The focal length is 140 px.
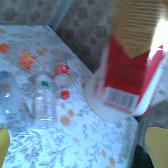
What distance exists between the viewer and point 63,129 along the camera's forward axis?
15.90 inches

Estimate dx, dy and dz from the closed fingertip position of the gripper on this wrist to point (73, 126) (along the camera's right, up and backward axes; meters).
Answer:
(-0.027, -0.102, -0.340)

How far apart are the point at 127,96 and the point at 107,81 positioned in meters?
0.026

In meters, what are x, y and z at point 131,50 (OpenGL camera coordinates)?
(0.046, 0.034, -0.138)

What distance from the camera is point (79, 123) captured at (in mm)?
457

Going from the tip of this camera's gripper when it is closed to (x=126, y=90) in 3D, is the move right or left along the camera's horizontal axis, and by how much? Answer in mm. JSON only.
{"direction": "right", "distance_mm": 48}

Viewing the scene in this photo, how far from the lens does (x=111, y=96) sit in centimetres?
15.1

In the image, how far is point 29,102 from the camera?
1.271 ft

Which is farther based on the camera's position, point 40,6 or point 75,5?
point 75,5

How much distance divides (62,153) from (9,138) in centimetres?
30.0

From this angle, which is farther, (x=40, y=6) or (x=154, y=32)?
(x=40, y=6)

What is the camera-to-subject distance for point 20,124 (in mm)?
333

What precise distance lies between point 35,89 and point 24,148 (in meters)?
0.181

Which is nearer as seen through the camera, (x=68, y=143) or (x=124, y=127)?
(x=68, y=143)

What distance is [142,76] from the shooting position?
0.137 m

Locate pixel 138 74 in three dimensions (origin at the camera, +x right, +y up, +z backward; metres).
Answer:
(0.053, 0.009, -0.138)

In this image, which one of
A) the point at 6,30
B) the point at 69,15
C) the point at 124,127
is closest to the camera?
the point at 6,30

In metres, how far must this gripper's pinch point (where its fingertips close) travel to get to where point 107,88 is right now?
0.072

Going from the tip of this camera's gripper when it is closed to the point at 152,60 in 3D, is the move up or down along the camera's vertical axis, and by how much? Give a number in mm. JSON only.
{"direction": "up", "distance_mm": 57}

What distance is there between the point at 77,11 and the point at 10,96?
584mm

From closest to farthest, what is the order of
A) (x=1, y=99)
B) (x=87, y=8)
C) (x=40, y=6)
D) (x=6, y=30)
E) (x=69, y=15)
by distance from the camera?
(x=1, y=99) → (x=6, y=30) → (x=40, y=6) → (x=87, y=8) → (x=69, y=15)

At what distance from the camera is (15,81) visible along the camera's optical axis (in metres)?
0.393

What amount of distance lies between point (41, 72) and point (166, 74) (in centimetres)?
39.3

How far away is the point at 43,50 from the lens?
58.3cm

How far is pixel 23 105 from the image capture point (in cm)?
36.9

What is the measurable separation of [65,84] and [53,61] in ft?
0.413

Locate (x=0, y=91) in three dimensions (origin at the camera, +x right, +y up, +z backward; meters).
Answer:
(-0.223, -0.021, -0.347)
